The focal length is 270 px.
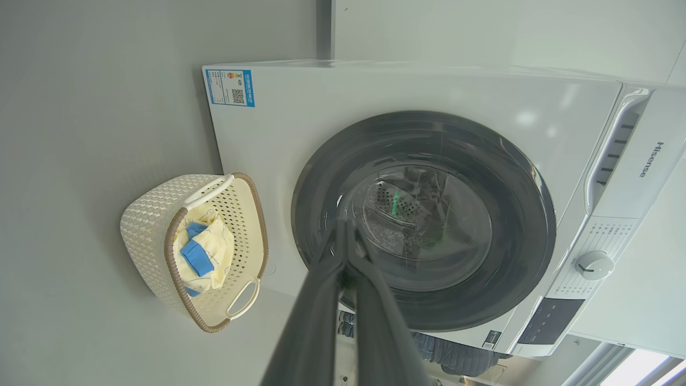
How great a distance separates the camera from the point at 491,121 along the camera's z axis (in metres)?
0.40

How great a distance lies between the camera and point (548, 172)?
0.41 metres

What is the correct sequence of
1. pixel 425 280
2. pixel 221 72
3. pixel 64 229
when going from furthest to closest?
pixel 425 280 > pixel 221 72 > pixel 64 229

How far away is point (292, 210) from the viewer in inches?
21.75

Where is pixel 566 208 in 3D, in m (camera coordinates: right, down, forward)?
(0.360, 0.026, 0.424)

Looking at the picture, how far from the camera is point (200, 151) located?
0.56 meters

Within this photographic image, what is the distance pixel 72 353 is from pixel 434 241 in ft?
2.09

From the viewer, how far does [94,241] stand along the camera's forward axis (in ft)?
1.26

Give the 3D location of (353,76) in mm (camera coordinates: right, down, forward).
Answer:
(17, -188, 426)

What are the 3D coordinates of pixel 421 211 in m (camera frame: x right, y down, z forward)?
(0.164, 0.039, 0.560)

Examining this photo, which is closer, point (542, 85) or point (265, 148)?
point (542, 85)

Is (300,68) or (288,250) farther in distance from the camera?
(288,250)

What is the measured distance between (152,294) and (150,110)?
33.6 cm

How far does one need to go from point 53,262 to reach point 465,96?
0.61 m

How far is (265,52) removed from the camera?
719 millimetres

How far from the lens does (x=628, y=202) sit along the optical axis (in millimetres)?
392

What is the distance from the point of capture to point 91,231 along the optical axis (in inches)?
14.90

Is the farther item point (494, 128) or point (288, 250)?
point (288, 250)

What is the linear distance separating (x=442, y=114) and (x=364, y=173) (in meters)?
0.18

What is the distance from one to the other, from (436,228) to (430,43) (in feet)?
2.13

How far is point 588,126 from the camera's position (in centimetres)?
36.5

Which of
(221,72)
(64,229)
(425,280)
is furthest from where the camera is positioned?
(425,280)

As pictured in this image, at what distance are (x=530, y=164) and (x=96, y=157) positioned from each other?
2.087 ft
